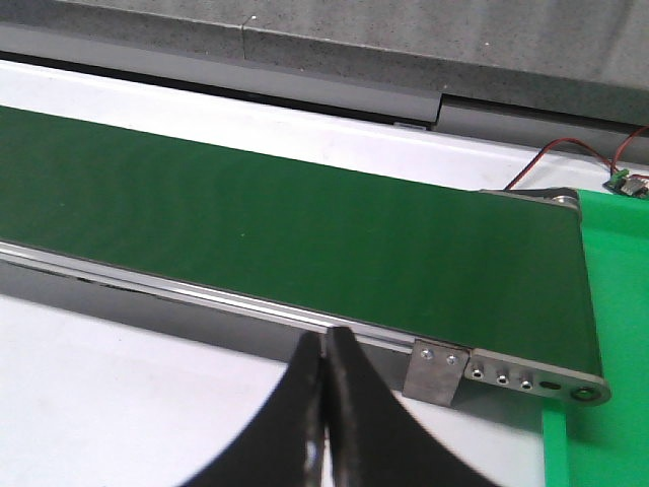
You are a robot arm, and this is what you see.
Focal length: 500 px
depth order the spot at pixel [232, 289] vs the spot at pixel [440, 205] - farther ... the spot at pixel [440, 205]
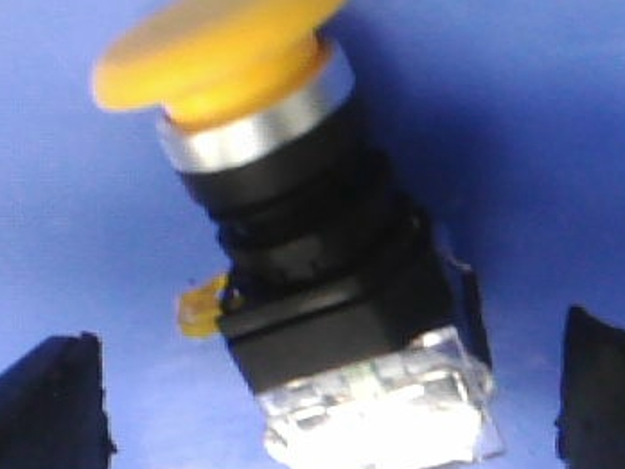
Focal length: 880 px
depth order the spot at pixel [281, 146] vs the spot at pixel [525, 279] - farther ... the spot at pixel [525, 279]
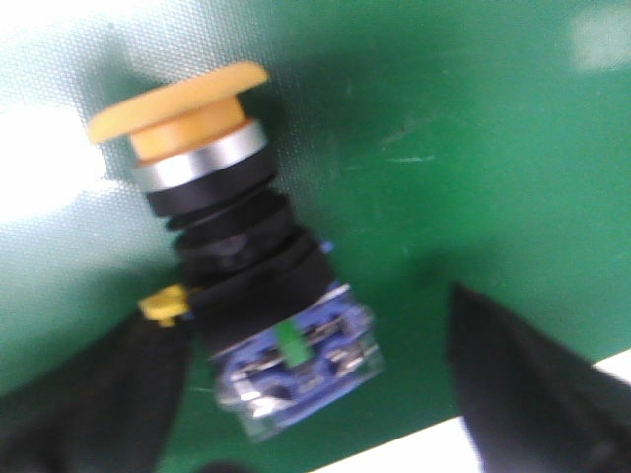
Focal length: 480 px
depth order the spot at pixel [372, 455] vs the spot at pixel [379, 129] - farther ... the spot at pixel [372, 455]
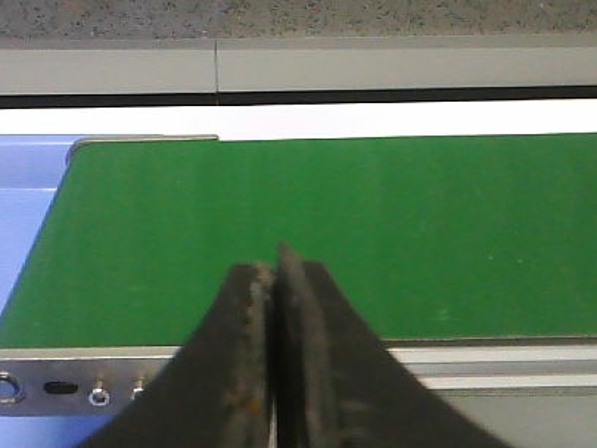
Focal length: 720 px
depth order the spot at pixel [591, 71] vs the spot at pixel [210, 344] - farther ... the spot at pixel [591, 71]
